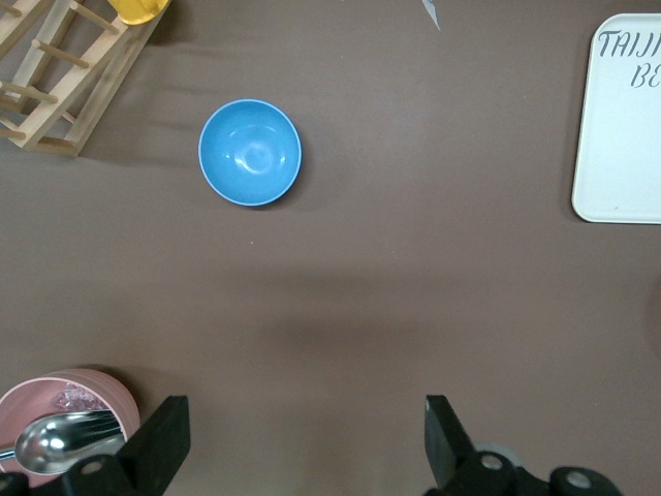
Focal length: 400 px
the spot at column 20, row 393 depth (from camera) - 57.8 cm.
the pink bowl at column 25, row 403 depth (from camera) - 59.6 cm.
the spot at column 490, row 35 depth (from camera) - 52.0 cm.
